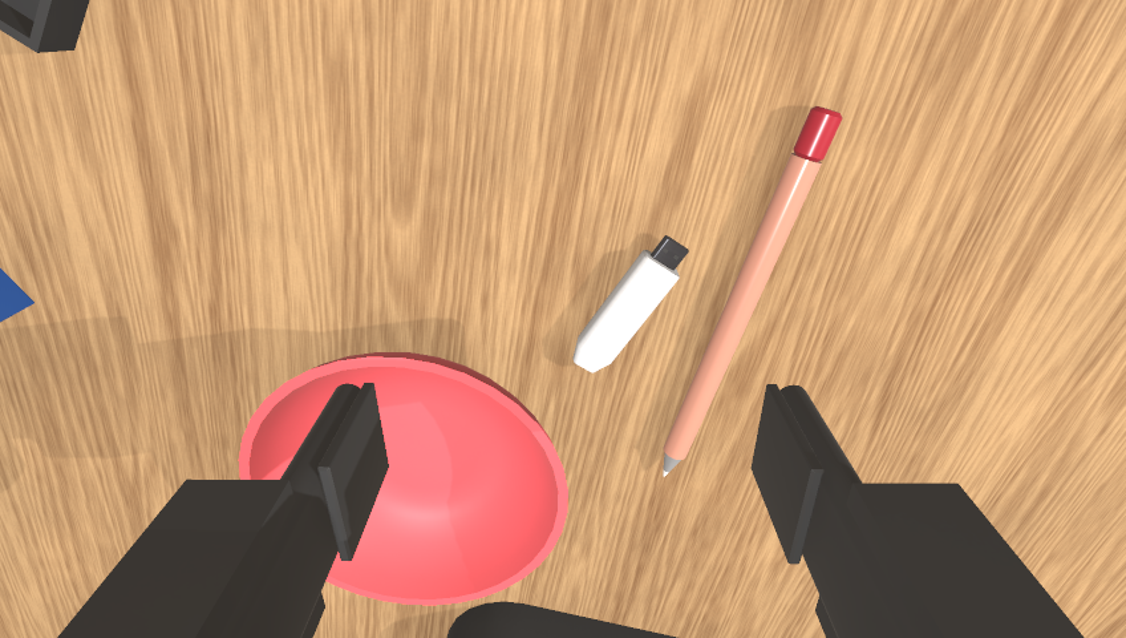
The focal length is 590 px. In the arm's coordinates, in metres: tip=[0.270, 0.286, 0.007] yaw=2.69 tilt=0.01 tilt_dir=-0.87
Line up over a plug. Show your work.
Plug: at (628, 305)
Going straight down, the gripper lands at: (571, 317)
Gap right in the image ≈ 0.016 m
Gap up in the image ≈ 0.009 m
Image right, in the arm's axes = (cos(yaw), sin(yaw)) = (cos(2.69), sin(2.69)) = (-0.900, 0.436)
Image up, in the arm's axes = (-sin(yaw), cos(yaw)) = (-0.436, -0.900)
Move = gap right * image right + gap up * image up = 0.016 * (-0.900, 0.436) + 0.009 * (-0.436, -0.900) = (-0.018, -0.001) m
Target = tip + move = (0.270, 0.286) + (-0.018, -0.001) = (0.252, 0.285) m
Distance to move = sqrt((-0.018)^2 + (-0.001)^2) = 0.018 m
Lined up already (within 0.02 m)? 0.018 < 0.02, so yes
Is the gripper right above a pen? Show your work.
Pen: at (752, 278)
Going straight down, the gripper lands at: (571, 317)
Gap right in the image ≈ 0.050 m
Gap up in the image ≈ 0.016 m
Image right, in the arm's axes = (cos(yaw), sin(yaw)) = (cos(2.69), sin(2.69)) = (-0.900, 0.436)
Image up, in the arm's axes = (-sin(yaw), cos(yaw)) = (-0.436, -0.900)
Move = gap right * image right + gap up * image up = 0.050 * (-0.900, 0.436) + 0.016 * (-0.436, -0.900) = (-0.052, 0.007) m
Target = tip + move = (0.270, 0.286) + (-0.052, 0.007) = (0.218, 0.293) m
Distance to move = sqrt((-0.052)^2 + 0.007^2) = 0.052 m
Lined up (within 0.02 m)? 0.052 >= 0.02, so no
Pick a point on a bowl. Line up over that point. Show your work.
Bowl: at (441, 480)
Going straight down, the gripper lands at: (571, 317)
Gap right in the image ≈ -0.045 m
Gap up in the image ≈ -0.062 m
Image right, in the arm's axes = (cos(yaw), sin(yaw)) = (cos(2.69), sin(2.69)) = (-0.900, 0.436)
Image up, in the arm's axes = (-sin(yaw), cos(yaw)) = (-0.436, -0.900)
Move = gap right * image right + gap up * image up = -0.045 * (-0.900, 0.436) + (-0.062) * (-0.436, -0.900) = (0.068, 0.036) m
Target = tip + move = (0.270, 0.286) + (0.068, 0.036) = (0.338, 0.322) m
Distance to move = sqrt(0.068^2 + 0.036^2) = 0.077 m
Lined up already (within 0.02 m)? 0.077 >= 0.02, so no
